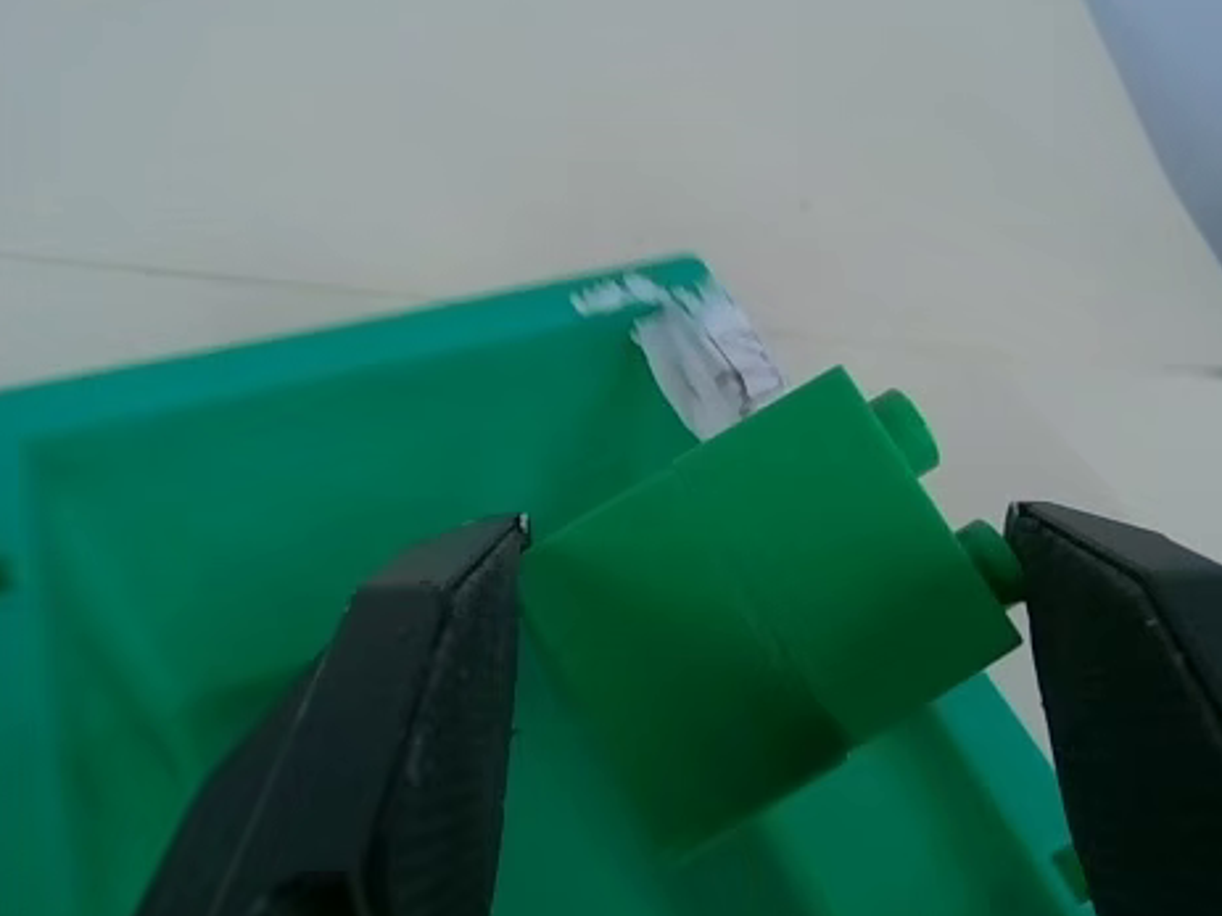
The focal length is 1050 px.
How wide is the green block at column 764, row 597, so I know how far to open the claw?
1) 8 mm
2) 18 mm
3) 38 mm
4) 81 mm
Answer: 3)
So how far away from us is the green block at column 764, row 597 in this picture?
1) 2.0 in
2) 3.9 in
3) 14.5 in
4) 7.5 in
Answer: 2)
